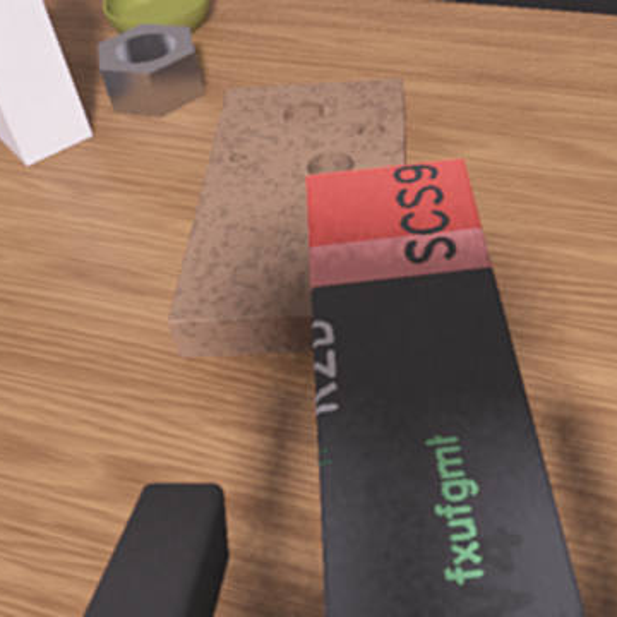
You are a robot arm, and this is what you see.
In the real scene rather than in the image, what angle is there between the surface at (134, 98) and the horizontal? 90°
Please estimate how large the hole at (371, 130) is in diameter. 0.01 meters
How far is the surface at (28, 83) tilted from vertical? 0°
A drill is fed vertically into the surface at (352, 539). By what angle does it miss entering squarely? 0°
